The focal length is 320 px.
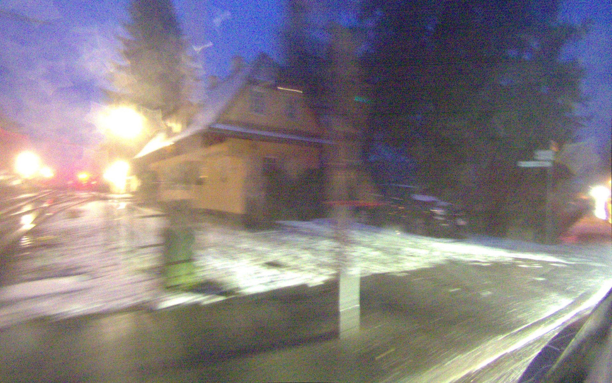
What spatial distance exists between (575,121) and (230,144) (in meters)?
15.6

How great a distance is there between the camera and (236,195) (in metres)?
14.8

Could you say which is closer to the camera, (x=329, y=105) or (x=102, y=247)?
(x=329, y=105)

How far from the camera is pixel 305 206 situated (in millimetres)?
13229

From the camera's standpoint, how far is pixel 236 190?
14.8 m

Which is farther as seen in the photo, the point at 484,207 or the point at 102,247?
the point at 484,207

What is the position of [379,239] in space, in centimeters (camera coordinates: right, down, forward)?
(220, 141, 899)

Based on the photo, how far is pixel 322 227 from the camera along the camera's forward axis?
10.8m

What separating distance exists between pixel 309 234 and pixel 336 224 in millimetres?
2068

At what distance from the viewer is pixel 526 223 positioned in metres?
10.7

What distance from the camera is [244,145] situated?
1424 centimetres

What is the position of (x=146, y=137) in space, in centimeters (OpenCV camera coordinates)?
(-1951, -612, 3971)

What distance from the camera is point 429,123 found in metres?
16.0

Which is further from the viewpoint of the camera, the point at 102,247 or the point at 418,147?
the point at 418,147

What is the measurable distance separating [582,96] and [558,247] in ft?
20.8

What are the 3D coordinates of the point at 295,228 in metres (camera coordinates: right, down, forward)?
(-0.24, 1.35, 10.95)

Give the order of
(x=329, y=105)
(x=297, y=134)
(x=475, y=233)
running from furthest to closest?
(x=297, y=134) → (x=475, y=233) → (x=329, y=105)

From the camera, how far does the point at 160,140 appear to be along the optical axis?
74.1ft

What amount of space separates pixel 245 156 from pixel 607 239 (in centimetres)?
1402

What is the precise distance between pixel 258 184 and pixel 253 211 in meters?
1.59

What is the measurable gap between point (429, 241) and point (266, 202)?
251 inches

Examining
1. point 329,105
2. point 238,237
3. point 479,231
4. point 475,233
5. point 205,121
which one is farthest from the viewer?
point 205,121

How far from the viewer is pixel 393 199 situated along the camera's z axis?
11356mm
